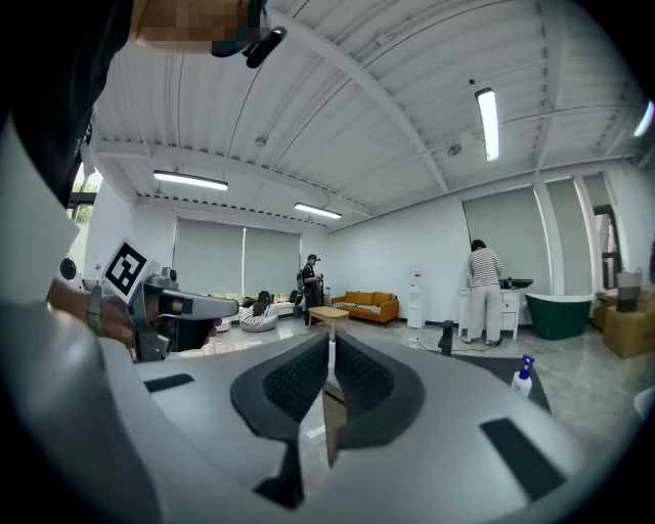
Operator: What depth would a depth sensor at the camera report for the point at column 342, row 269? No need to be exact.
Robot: 4.8 m
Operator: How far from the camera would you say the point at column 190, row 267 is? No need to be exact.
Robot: 3.0 m
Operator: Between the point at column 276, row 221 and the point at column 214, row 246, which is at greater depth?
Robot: the point at column 276, row 221
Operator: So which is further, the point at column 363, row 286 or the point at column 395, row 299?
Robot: the point at column 363, row 286
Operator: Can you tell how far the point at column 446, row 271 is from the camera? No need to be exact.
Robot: 2.6 m
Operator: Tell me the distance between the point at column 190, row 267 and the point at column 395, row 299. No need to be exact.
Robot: 5.0 m
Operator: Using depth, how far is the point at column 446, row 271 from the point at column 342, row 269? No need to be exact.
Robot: 2.9 m
